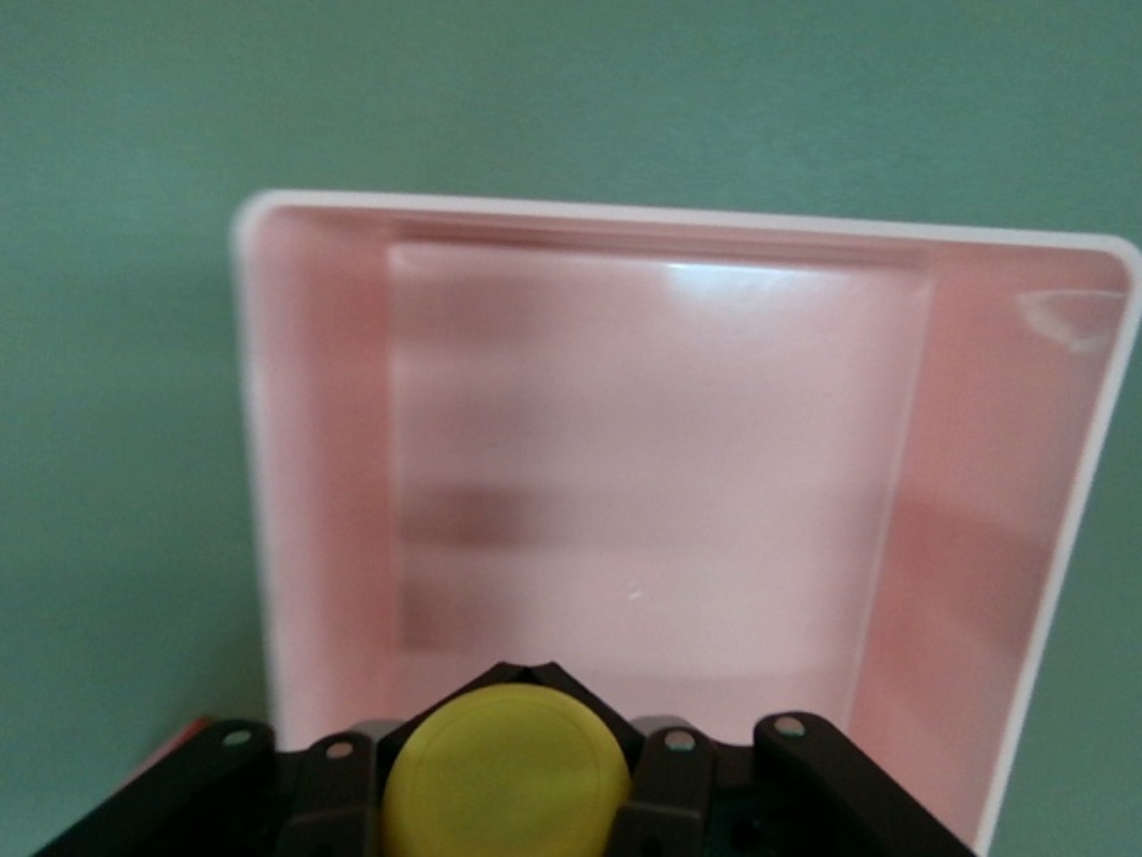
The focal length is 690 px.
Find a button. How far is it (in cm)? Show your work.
Pixel: (509, 779)
Opposite edges: (391, 770), (628, 770)
Apparent span = 628 − 391 = 237 px
Real span ≈ 3.6 cm
Depth = focal length × real span ÷ apparent span = 690 × 3.6 ÷ 237 = 10.5 cm
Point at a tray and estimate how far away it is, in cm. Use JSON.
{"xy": [313, 465], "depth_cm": 24.1}
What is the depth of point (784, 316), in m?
0.27
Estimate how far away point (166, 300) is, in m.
0.29
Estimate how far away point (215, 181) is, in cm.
27.2
